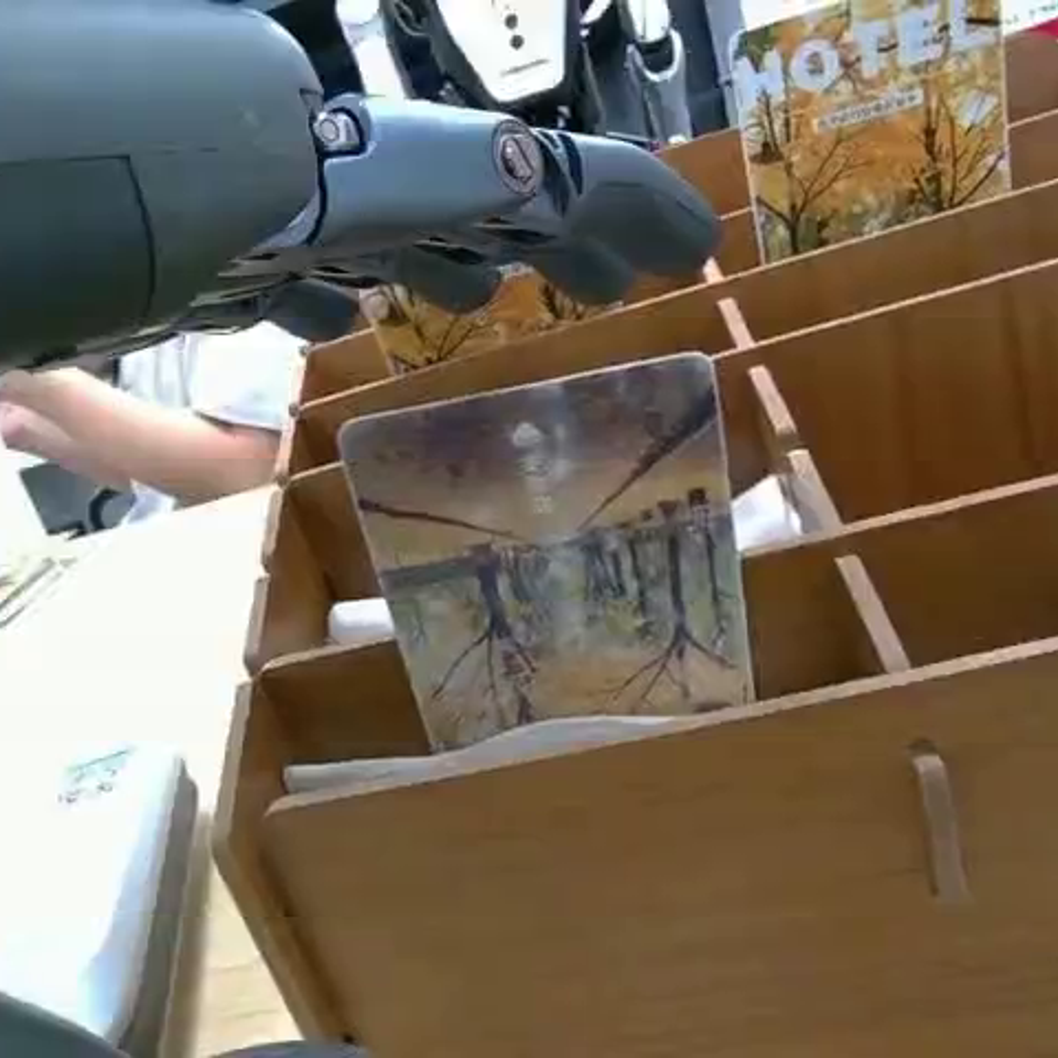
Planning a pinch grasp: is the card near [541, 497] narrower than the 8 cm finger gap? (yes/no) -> Yes.
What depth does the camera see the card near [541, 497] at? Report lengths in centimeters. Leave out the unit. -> 12.8
